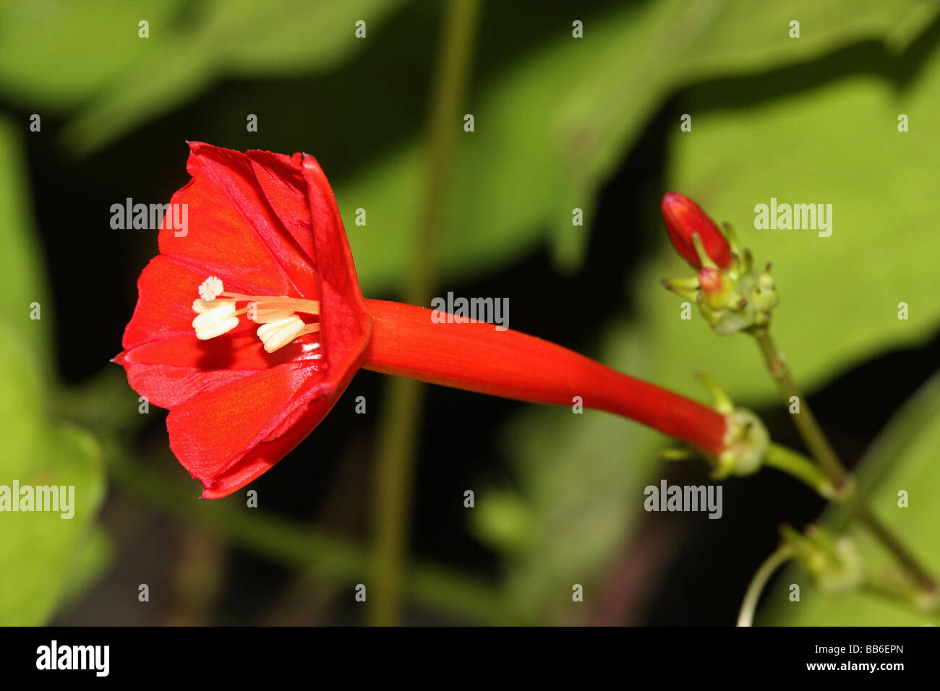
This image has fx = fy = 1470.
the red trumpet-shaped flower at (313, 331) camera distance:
9.2 centimeters.
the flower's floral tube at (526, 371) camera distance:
8.9 centimeters.
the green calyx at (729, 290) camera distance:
9.2 centimeters.
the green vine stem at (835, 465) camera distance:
9.8 centimeters.
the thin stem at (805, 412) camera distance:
9.5 centimeters.
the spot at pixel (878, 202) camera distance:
11.1 centimeters.
